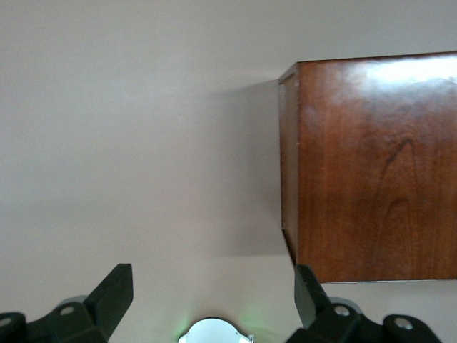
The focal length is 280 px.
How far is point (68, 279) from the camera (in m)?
0.72
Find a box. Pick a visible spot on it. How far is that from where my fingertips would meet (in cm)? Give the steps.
Where the fingertips would meet: pixel (213, 279), depth ≈ 16.4 cm
Box: pixel (371, 172), depth ≈ 40.8 cm
Ahead = object depth − fingertip depth = 40.8 − 16.4 = 24.4 cm
Right of the fingertips ≈ 21.9 cm
Down from the fingertips ≈ -6.5 cm
Total distance = √(ahead² + right² + down²) = √(24.4² + 21.9² + (-6.5)²) = 33.4 cm
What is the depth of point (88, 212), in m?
0.67
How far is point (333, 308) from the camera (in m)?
0.11
